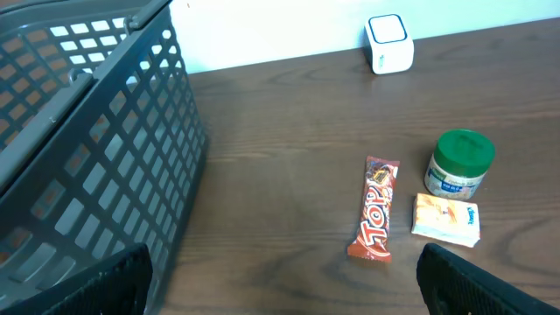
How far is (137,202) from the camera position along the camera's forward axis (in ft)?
0.97

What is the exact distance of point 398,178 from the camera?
447mm

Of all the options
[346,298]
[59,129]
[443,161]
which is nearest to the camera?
[59,129]

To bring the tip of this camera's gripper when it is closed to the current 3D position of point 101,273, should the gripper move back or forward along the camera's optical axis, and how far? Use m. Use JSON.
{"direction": "back", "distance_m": 0.020}

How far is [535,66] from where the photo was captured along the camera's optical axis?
0.58 meters

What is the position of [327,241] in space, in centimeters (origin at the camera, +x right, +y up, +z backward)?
(6.3, -11.7, -39.4)

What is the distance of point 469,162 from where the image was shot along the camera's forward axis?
349 mm

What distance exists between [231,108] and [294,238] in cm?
35.2

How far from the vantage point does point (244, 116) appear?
24.14 inches

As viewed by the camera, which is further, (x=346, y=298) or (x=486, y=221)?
(x=486, y=221)

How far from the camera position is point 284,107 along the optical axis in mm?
614

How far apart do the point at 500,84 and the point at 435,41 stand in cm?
21.0

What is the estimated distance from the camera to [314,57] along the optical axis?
2.427 ft

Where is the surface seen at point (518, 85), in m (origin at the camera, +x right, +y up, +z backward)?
(0.462, 0.142, -0.550)

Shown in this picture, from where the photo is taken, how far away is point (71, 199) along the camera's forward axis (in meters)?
0.21

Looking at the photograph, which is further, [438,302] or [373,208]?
[373,208]

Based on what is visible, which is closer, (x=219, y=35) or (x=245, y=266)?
(x=245, y=266)

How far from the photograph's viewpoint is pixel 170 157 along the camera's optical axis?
14.61 inches

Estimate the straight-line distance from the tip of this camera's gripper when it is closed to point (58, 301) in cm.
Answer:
5.9

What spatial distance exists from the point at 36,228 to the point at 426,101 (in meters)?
0.60

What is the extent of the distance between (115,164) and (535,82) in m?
0.72

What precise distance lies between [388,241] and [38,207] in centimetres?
37.1

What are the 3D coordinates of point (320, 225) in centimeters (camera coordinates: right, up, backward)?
(5.6, -9.8, -41.3)

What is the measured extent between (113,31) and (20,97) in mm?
168

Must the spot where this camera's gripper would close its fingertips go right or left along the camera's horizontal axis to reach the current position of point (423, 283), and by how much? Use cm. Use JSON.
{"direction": "right", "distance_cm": 4.7}

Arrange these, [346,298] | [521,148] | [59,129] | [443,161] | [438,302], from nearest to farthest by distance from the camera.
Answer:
[438,302] → [59,129] → [346,298] → [443,161] → [521,148]

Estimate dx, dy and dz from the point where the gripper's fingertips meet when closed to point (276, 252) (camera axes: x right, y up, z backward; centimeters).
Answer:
(-0.8, -9.8, -30.0)
